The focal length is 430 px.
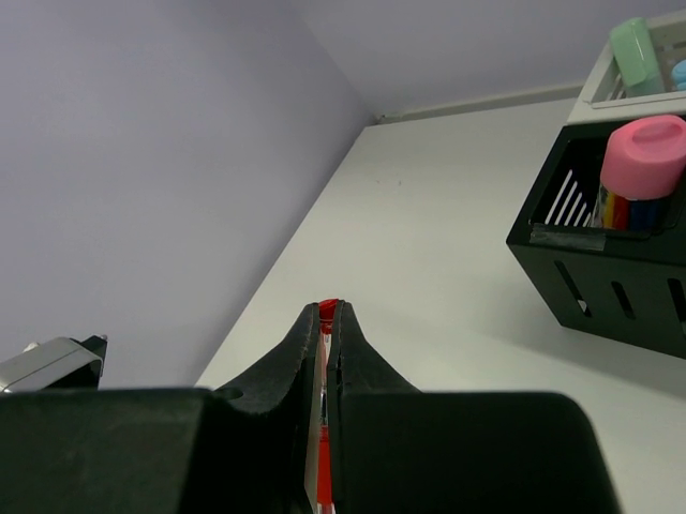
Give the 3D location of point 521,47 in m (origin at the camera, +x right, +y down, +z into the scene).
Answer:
(0.225, -0.272, 0.536)

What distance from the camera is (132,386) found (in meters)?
0.638

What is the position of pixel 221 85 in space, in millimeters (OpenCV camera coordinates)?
(-192, -273, 655)

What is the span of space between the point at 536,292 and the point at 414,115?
1.518 ft

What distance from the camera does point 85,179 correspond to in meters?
0.564

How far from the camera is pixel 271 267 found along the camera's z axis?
753mm

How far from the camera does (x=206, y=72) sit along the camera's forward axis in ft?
2.093

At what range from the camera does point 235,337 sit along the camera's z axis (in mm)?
671

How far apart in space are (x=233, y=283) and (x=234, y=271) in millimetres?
20

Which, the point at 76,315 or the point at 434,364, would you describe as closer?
the point at 434,364

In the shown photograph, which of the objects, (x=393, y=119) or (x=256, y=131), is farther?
(x=393, y=119)

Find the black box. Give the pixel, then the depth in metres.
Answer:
[600, 281], 0.261 metres

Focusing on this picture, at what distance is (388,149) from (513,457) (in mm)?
715

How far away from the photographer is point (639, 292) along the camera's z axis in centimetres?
25.1

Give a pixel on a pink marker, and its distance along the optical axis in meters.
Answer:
[643, 155], 0.233 meters

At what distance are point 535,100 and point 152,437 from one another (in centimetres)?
63.1

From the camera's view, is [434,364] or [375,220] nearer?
[434,364]

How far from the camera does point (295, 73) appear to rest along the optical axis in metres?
0.728

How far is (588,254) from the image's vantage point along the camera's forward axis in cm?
24.5
